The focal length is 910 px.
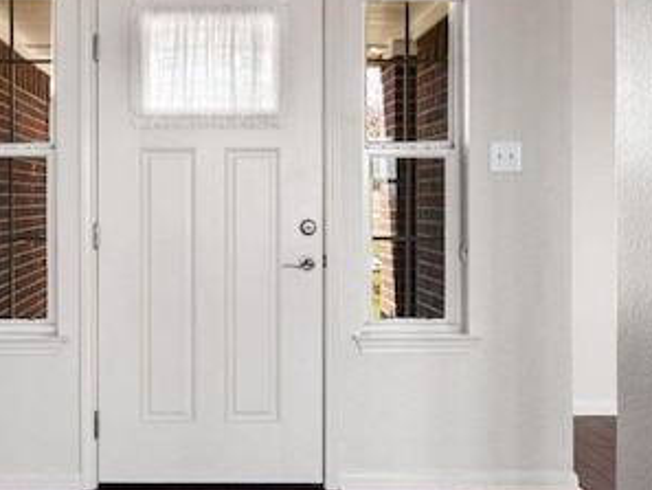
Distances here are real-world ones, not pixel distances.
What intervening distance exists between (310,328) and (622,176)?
1.56 metres

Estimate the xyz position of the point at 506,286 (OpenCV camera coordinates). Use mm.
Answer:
(713, 161, 3637)

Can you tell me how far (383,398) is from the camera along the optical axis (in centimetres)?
366

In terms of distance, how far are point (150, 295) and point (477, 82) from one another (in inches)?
60.9

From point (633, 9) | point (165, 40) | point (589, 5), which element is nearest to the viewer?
point (633, 9)

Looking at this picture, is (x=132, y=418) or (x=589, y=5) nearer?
(x=132, y=418)

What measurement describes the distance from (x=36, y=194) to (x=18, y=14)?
0.73 m

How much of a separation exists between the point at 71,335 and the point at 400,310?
4.32 feet

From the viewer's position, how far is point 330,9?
355cm

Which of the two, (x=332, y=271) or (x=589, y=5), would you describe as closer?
(x=332, y=271)

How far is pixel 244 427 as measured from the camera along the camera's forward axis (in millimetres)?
3652

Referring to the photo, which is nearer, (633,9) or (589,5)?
(633,9)

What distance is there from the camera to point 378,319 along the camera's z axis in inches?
147

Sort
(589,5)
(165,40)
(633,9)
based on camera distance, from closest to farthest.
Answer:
(633,9), (165,40), (589,5)

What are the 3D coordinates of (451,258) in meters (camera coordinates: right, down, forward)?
(0.51, 0.05, 3.72)

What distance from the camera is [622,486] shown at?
8.25 ft

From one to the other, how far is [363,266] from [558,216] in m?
0.80

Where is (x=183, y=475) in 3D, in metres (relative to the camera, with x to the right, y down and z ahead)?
(-0.57, 0.91, 3.66)

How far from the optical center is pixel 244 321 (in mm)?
3638

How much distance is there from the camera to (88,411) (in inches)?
142

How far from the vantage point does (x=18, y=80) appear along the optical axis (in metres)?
3.59

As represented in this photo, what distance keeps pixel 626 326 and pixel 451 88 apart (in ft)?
5.02

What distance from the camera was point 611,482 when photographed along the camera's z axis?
384cm
